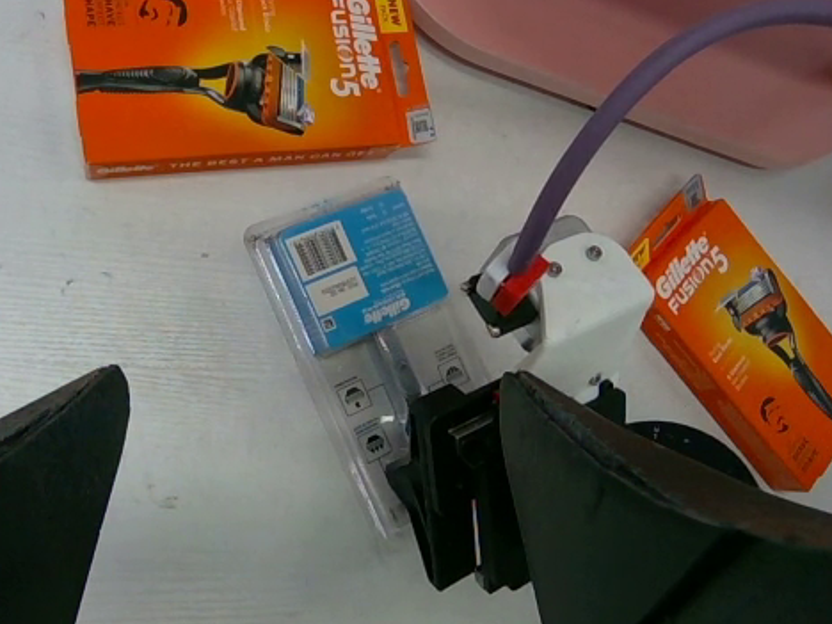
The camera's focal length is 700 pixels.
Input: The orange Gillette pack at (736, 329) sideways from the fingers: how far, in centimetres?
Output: Right: 25.8 centimetres
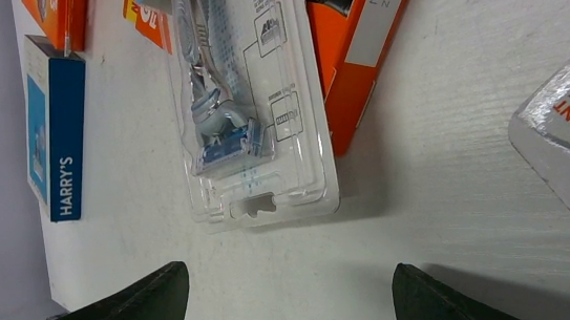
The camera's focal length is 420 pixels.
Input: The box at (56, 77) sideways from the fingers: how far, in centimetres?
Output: Left: 23.2 centimetres
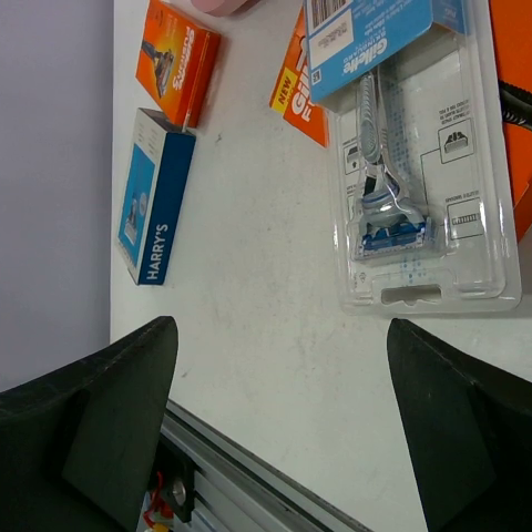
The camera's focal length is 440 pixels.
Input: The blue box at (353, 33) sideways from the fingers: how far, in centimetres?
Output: Right: 3.7 centimetres
